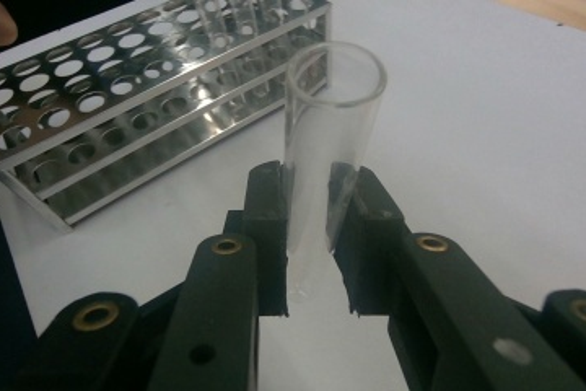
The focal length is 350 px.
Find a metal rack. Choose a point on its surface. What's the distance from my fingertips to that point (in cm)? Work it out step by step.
Where the fingertips would meet: pixel (310, 222), depth ~ 11.2 cm
Metal rack: pixel (96, 113), depth ~ 20.7 cm
Forward = object depth - fingertip depth = 20.7 - 11.2 = 9.5 cm
Right of the fingertips ~ -11.8 cm
Down from the fingertips ~ -5.7 cm
Straight-line distance = sqrt(forward**2 + right**2 + down**2) = sqrt(9.5**2 + (-11.8)**2 + (-5.7)**2) = 16.2 cm
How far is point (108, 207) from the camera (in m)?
0.256
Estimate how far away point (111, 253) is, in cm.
23.3
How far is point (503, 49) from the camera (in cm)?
32.1
